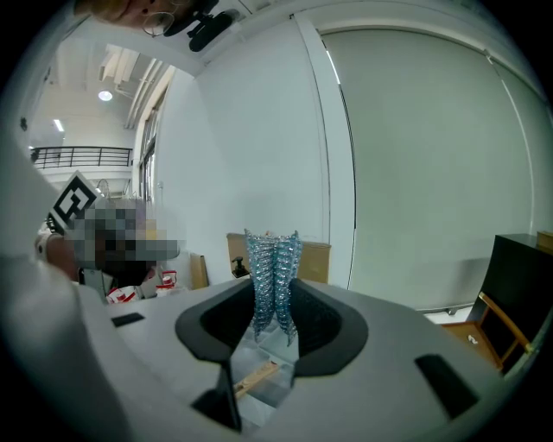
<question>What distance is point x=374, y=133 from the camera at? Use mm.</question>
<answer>Roughly 494 mm</answer>
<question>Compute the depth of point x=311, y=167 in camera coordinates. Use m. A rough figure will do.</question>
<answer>Roughly 0.54 m</answer>
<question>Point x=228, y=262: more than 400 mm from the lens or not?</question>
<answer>Yes</answer>
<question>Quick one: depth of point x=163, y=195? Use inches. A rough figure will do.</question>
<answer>Roughly 54 in</answer>
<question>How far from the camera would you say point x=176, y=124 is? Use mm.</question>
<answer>Roughly 1146 mm</answer>
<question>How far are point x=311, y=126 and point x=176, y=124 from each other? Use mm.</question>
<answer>Roughly 1643 mm</answer>
